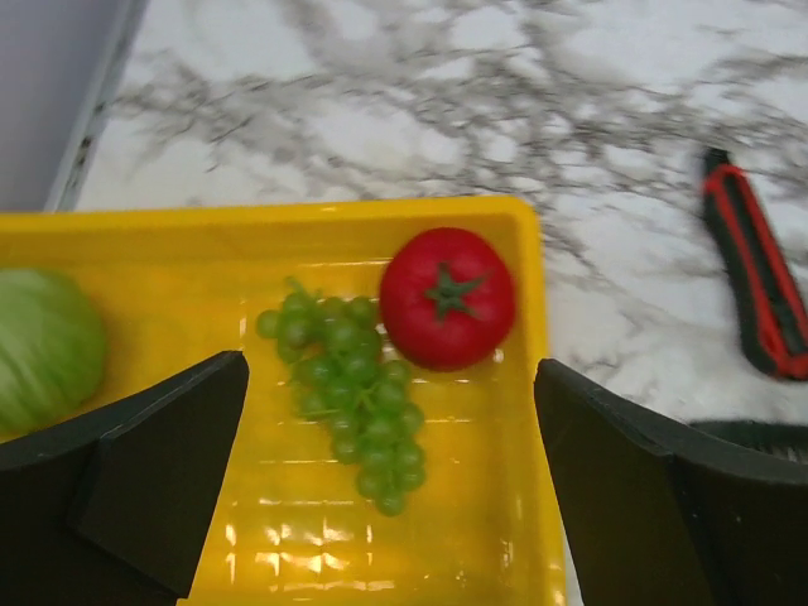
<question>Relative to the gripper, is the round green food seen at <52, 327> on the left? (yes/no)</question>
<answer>yes</answer>
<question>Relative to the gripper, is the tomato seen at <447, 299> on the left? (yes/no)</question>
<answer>no</answer>
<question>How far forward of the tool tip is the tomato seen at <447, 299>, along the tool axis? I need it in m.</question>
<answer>about 0.090 metres</answer>
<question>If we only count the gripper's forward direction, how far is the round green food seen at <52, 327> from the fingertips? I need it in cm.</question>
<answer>about 8.3 centimetres</answer>
